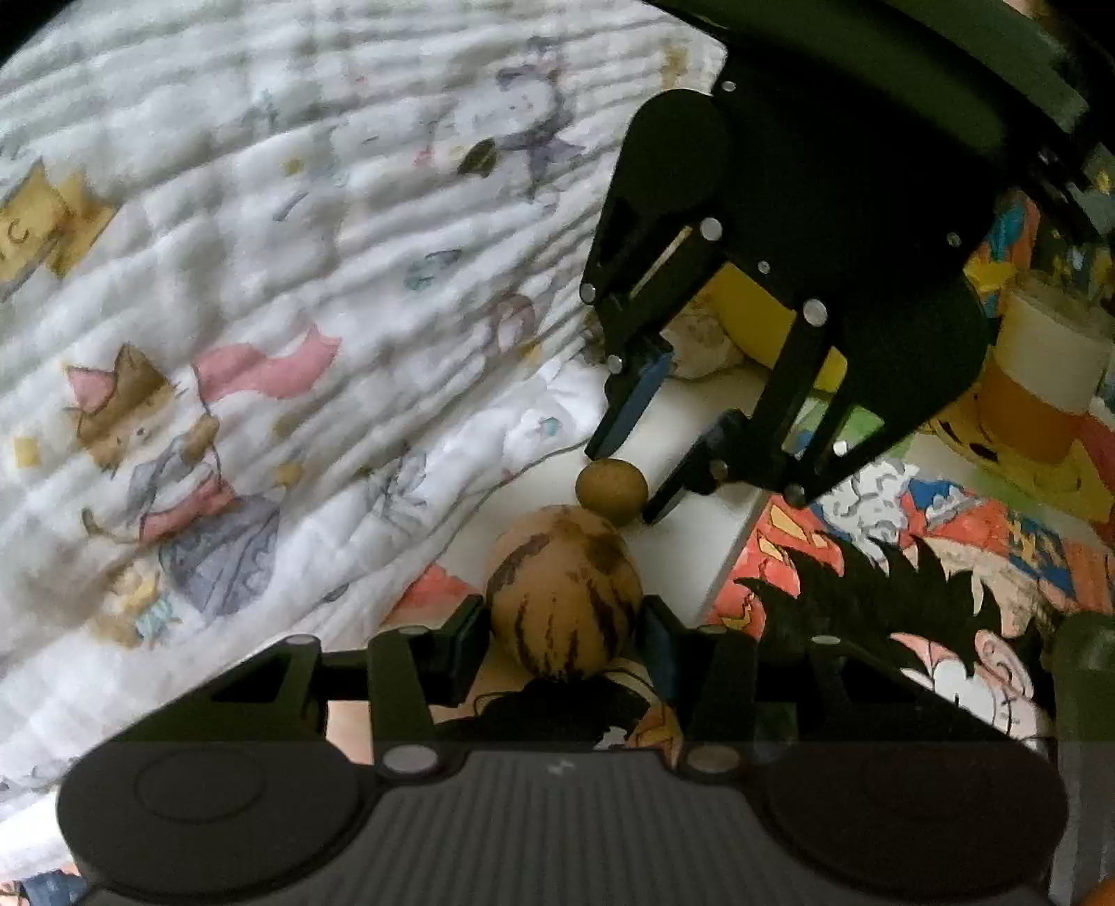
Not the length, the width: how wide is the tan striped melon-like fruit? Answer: 4.3 cm
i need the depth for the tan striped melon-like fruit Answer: 13.6 cm
